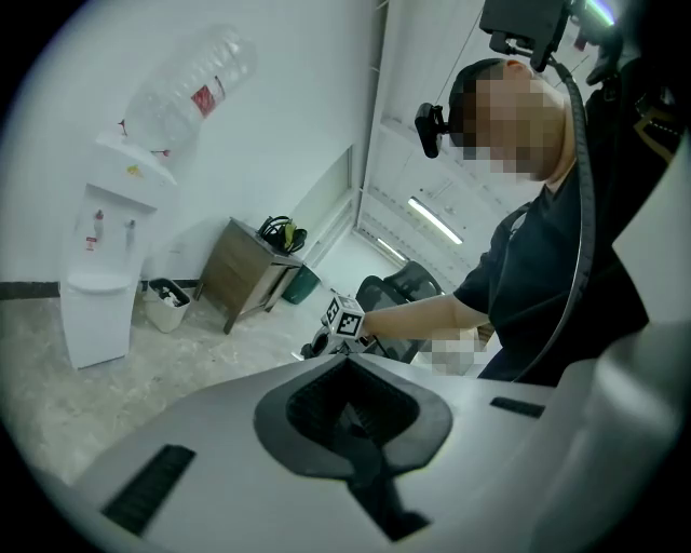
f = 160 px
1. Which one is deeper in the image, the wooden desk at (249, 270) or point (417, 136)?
point (417, 136)
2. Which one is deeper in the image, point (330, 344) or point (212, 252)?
point (212, 252)
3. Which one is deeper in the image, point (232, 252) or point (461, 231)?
point (461, 231)
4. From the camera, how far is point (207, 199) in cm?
85.5 centimetres
